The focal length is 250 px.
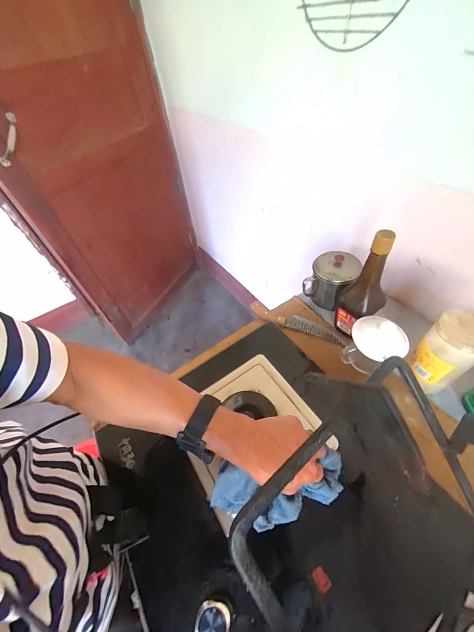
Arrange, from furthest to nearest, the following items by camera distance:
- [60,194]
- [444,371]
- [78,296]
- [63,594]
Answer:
[78,296] → [60,194] → [444,371] → [63,594]

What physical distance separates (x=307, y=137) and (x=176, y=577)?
1.47 m

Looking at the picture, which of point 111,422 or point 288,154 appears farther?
point 288,154

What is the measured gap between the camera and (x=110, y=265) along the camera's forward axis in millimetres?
1381

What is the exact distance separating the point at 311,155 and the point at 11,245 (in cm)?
158.3

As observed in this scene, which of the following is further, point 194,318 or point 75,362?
point 194,318

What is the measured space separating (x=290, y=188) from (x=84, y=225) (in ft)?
3.49

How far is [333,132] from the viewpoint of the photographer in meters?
1.05

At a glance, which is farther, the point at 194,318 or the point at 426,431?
the point at 194,318

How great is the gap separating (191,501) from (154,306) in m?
1.29

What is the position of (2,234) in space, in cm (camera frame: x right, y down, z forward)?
(-118.3, -41.3, 127.7)

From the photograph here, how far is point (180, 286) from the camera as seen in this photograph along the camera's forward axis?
68.25 inches

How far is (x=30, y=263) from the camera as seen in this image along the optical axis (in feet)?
4.58

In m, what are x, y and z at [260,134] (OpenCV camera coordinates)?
(0.100, -0.771, 1.077)

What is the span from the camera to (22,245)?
1333mm

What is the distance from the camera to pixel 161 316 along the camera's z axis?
168.0 cm

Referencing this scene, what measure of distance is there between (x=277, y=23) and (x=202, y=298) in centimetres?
133.8

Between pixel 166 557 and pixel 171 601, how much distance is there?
6.1 cm

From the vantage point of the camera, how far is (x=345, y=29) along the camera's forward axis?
18.12 inches

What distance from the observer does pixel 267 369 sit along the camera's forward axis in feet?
1.65

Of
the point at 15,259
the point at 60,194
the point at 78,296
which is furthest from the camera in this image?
the point at 78,296

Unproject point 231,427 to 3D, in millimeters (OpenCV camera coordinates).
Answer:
(-7, 133, 302)

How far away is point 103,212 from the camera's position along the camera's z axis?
1.25m
